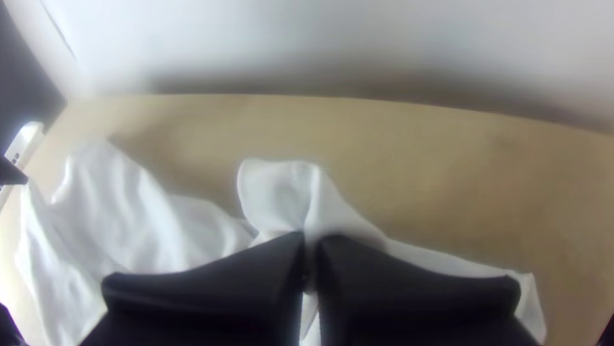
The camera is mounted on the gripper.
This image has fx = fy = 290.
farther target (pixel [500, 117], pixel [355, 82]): Pixel [355, 82].
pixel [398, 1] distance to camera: 36 cm.
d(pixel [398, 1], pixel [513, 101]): 27 cm.
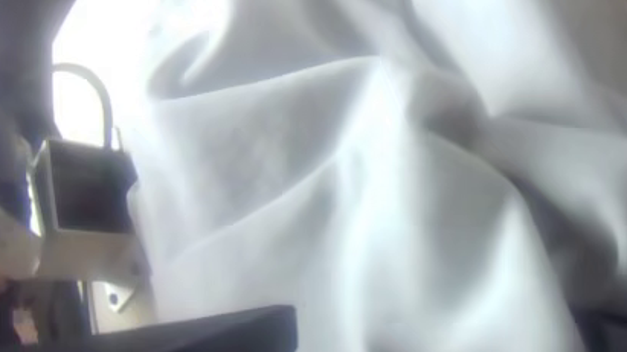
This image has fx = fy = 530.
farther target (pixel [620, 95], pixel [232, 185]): Pixel [232, 185].
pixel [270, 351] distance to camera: 10 cm.
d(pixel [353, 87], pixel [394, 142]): 3 cm.
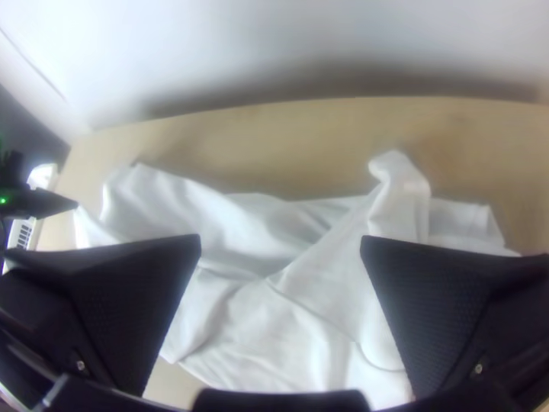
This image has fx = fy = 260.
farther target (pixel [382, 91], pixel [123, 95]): Pixel [123, 95].
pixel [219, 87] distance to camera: 62 cm.
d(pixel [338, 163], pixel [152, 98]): 68 cm.
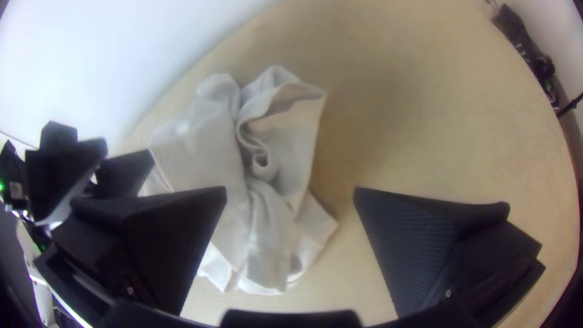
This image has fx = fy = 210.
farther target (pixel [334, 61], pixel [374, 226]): Pixel [334, 61].
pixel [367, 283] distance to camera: 16 cm.
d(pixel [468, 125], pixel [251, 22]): 37 cm.
